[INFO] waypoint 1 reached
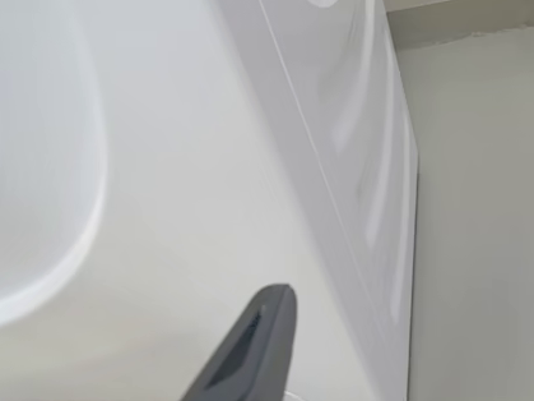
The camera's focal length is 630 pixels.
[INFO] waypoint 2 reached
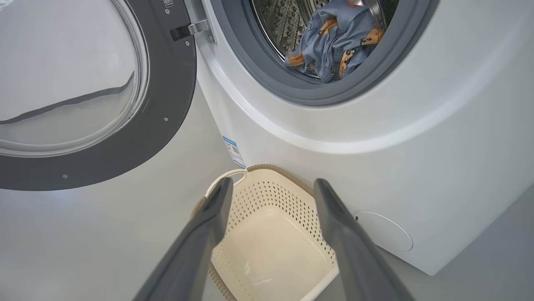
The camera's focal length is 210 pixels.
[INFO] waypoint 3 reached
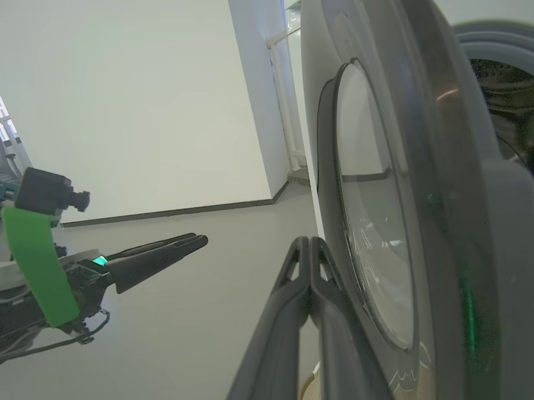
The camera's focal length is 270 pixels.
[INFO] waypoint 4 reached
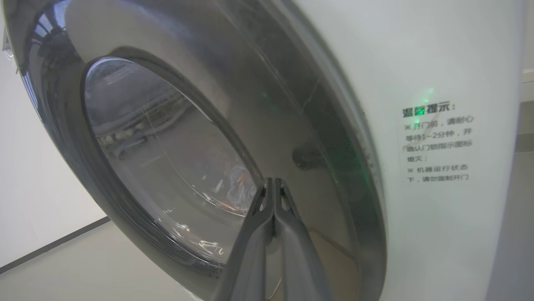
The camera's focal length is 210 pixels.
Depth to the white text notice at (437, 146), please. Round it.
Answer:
9 centimetres
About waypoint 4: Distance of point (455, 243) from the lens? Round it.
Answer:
10 centimetres
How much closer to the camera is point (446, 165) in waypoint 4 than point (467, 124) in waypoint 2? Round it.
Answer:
9 centimetres
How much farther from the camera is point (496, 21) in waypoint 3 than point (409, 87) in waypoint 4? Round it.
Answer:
14 centimetres
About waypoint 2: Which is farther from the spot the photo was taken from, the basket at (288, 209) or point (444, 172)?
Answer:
the basket at (288, 209)
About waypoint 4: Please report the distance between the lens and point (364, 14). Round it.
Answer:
8 centimetres
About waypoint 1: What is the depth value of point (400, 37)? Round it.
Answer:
95 centimetres
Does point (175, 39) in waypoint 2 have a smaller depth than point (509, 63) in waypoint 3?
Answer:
nope
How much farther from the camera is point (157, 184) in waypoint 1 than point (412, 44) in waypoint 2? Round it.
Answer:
16 centimetres
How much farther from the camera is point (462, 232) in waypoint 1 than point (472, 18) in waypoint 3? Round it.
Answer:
42 centimetres
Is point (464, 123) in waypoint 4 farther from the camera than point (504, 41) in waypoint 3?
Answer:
nope
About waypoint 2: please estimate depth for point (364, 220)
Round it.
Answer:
37 centimetres
